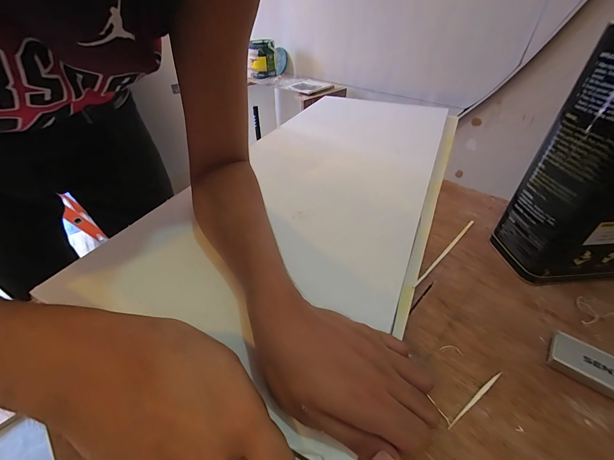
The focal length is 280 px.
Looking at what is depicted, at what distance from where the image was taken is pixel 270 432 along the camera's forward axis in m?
0.169

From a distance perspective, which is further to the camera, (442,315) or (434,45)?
(434,45)

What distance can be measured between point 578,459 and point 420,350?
12.1 cm

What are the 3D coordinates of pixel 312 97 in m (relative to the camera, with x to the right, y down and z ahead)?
(0.028, -0.680, 1.418)

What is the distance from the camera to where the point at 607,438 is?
0.212 m

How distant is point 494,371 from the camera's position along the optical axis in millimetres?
250

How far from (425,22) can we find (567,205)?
127.9cm

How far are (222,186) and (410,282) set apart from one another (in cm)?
25.0

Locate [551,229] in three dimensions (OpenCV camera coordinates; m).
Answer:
(0.255, 0.000, 0.290)

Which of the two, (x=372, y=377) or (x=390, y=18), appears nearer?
(x=372, y=377)

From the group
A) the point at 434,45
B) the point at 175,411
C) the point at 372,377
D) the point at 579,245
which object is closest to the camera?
the point at 175,411

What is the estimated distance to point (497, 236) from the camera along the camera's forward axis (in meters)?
0.357

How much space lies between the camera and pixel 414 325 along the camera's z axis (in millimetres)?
287

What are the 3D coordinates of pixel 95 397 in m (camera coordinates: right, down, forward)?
(-0.108, 0.086, 0.141)

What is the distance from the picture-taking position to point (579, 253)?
0.284m

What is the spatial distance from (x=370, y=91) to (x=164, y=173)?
4.036 ft

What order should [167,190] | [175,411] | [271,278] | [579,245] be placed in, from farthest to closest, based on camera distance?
[167,190], [579,245], [271,278], [175,411]

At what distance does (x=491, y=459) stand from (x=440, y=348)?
0.277 ft

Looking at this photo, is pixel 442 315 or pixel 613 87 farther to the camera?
pixel 442 315

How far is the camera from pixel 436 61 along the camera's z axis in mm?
1214

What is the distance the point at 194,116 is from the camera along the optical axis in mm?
330

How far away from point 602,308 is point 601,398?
10.4 centimetres

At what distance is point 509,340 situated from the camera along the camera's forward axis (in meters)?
0.274
